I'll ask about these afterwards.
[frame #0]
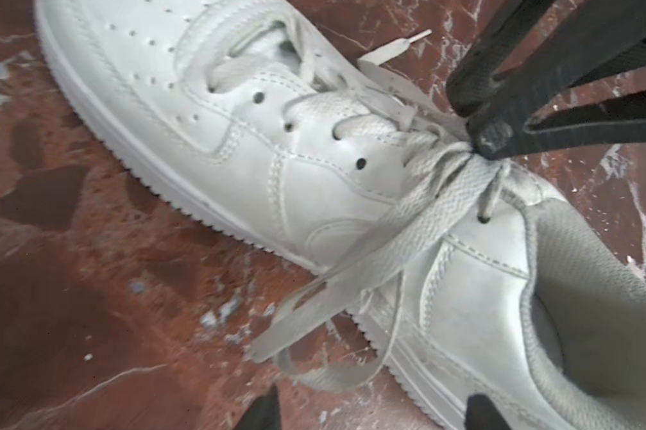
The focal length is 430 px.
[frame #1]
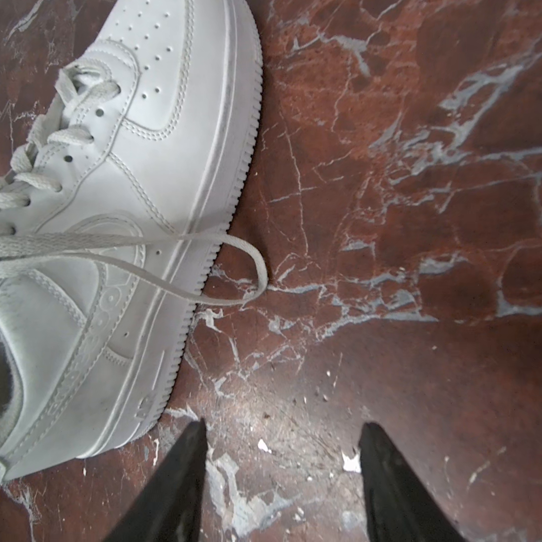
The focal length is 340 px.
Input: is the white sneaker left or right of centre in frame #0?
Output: Right
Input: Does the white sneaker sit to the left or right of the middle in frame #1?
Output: Left
